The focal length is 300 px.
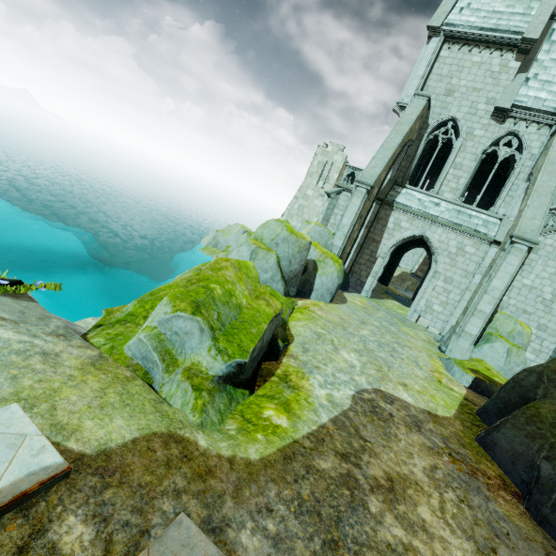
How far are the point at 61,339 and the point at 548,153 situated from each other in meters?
19.1

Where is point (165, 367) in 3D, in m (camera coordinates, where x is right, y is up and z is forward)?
(-1.81, -1.45, 4.93)

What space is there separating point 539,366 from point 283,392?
6872 millimetres

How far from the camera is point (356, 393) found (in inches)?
273

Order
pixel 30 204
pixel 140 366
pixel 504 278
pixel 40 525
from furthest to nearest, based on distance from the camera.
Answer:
1. pixel 30 204
2. pixel 504 278
3. pixel 140 366
4. pixel 40 525

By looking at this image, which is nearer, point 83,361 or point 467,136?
point 83,361

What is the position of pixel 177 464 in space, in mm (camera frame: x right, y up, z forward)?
(-1145, -2122, 3484)

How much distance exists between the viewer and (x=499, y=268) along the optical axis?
12343 mm

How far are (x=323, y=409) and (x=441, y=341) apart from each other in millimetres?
12261

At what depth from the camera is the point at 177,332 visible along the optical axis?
5141 millimetres

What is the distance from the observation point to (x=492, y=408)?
8.17m

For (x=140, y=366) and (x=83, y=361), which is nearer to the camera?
(x=83, y=361)

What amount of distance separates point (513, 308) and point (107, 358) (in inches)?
782

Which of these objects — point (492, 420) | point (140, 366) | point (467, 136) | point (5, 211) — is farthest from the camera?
point (5, 211)

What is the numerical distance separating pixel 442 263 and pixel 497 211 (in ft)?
13.0

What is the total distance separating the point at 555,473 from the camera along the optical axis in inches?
212

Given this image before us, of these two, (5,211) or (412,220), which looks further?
(5,211)

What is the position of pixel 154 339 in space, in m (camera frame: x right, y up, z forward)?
(-2.04, -1.02, 5.03)

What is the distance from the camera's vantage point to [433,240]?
16964 millimetres

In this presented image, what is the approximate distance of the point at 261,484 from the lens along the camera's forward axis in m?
3.79

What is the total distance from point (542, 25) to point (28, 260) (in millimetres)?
37045

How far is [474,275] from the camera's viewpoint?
52.3ft

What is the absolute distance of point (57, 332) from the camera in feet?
15.9
